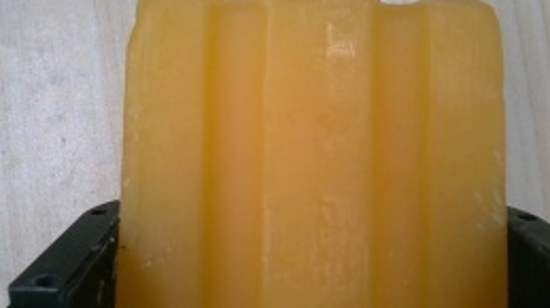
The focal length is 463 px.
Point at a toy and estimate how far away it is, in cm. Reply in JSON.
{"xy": [320, 203], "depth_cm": 7.8}
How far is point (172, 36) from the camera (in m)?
0.081
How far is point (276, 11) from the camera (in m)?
0.081
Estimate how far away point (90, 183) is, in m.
0.168
